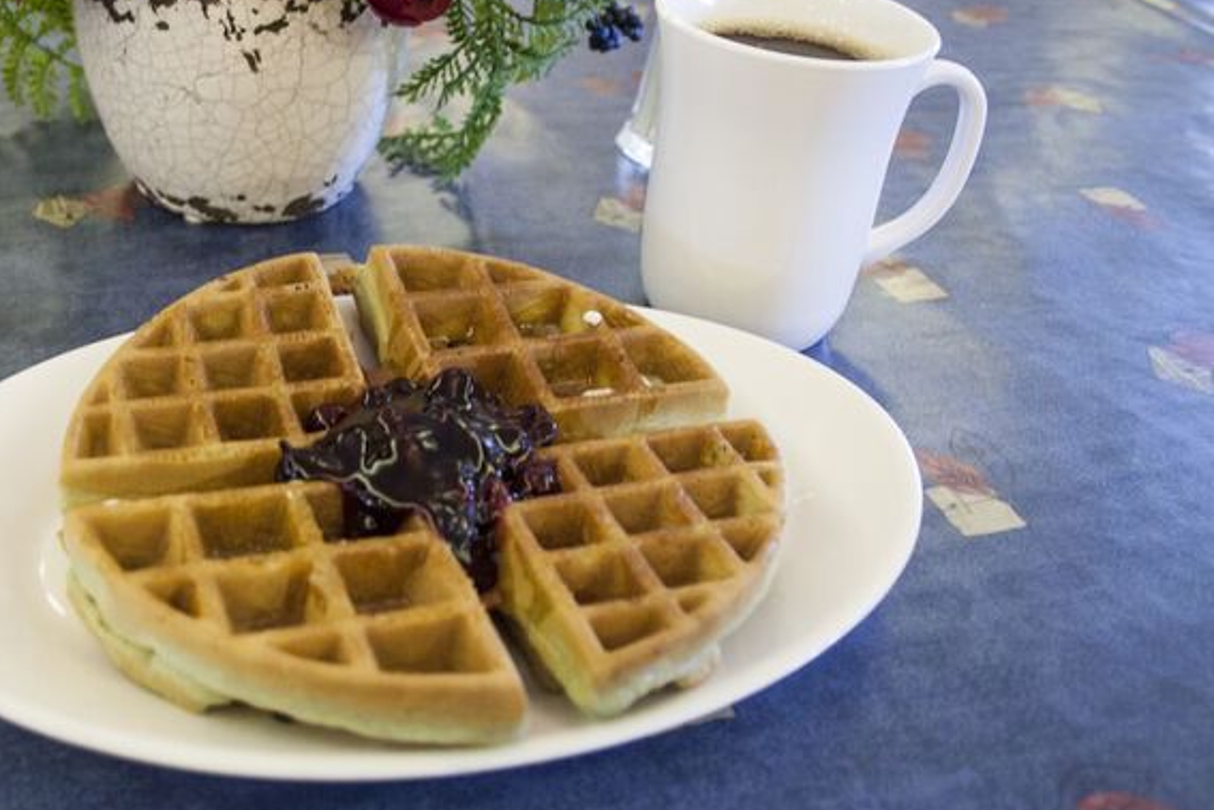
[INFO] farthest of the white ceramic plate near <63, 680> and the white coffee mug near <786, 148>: white coffee mug
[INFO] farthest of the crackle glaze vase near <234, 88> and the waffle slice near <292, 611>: crackle glaze vase
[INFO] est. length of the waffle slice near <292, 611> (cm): 11
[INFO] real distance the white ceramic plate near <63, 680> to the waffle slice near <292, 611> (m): 0.06
